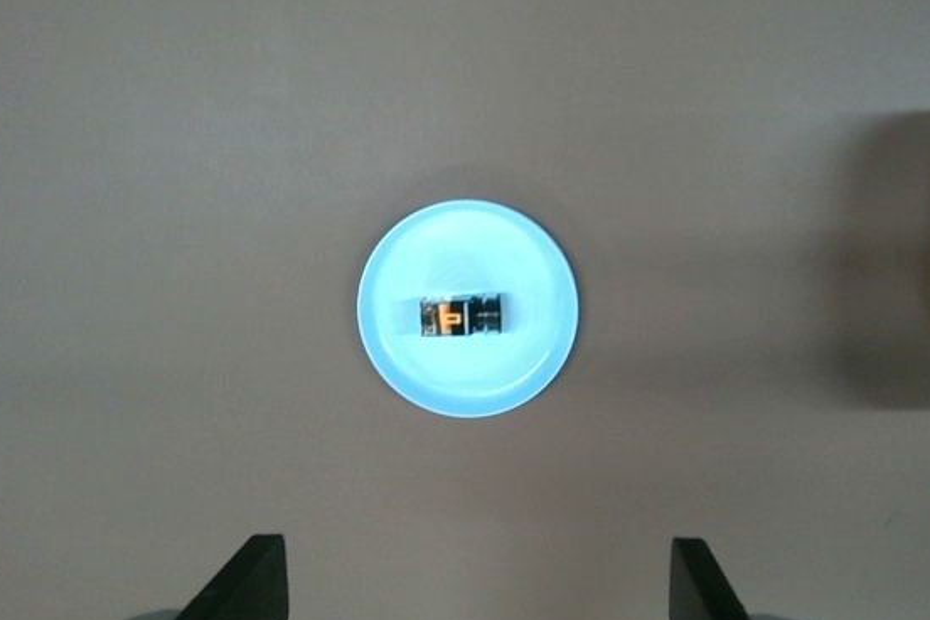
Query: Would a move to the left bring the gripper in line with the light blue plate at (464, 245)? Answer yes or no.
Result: yes
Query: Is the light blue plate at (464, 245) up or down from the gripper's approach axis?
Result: up
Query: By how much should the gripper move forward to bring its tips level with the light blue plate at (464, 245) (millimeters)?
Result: 400 millimeters
